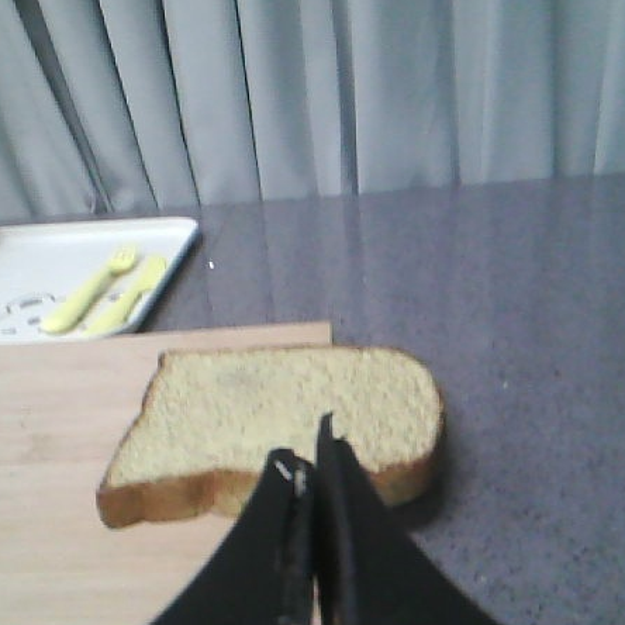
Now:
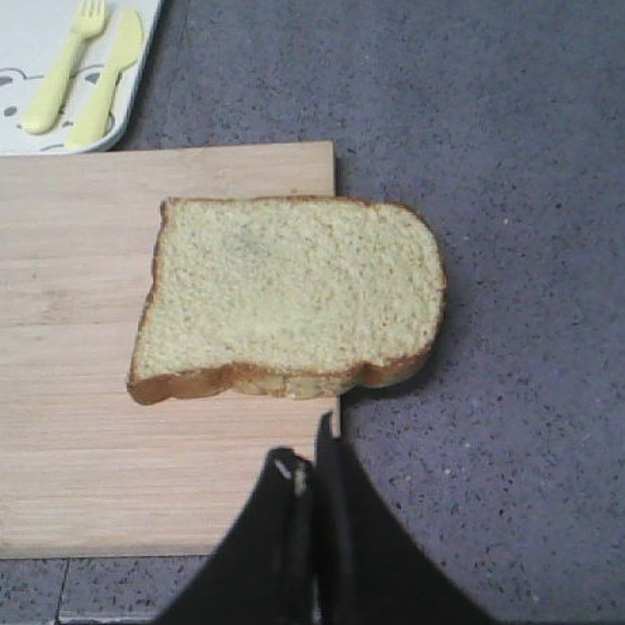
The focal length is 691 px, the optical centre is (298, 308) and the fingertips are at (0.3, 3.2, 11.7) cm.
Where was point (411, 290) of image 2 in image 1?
[407, 410]
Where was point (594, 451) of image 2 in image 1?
out of view
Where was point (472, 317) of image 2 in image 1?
[478, 462]
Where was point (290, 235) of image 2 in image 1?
[284, 372]
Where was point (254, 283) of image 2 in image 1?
[244, 408]
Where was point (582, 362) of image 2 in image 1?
[604, 498]
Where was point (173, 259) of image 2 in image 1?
[165, 393]
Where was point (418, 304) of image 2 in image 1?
[415, 421]
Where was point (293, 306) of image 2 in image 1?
[284, 424]
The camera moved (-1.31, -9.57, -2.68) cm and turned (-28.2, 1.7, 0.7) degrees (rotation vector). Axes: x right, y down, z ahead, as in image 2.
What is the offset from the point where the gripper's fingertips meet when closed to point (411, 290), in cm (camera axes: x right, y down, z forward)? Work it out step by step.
Match in image 1: (407, 410)
Lens distortion: small
Without the rotation = (407, 410) rotated by (28.2, -1.7, -0.7) degrees = (390, 58)
Shift in y = 58 − 290 = -232 px
Pixels from centre = 58 − 308 = -250 px
Depth = (focal length × move down − pixels from centre × move ahead) / shift = (691 × (-9.57) − (-250) × (-2.68)) / (-232) = (-6612.87 − 670) / (-232) = -7282.87 / (-232) = 31.4 cm
Right of the camera = (x − centre x) × depth / focal length = (411 − 298) × 31.4 / 691 = 5.1 cm
Down from the camera = (y − centre y) × depth / focal length = (290 − 308) × 31.4 / 691 = -0.8 cm
From the fingertips = (right, down, depth) − fingertips = (5.1, -0.8, 31.4) − (0.3, 3.2, 11.7) = (4.8, -4.0, 19.7) cm
Between the fingers? no
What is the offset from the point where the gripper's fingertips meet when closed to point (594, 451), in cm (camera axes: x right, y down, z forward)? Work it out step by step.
Match in image 1: out of view, so can't triangulate
Depth by eye ≈ 29.9 cm
Right of the camera = (x − centre x) × depth / focal length = (594 − 298) × 29.9 / 691 = 12.8 cm
Down from the camera = (y − centre y) × depth / focal length = (451 − 308) × 29.9 / 691 = 6.2 cm
From the fingertips = (right, down, depth) − fingertips = (12.8, 6.2, 29.9) − (0.3, 3.2, 11.7) = (12.5, 3.0, 18.2) cm
Between the fingers? no
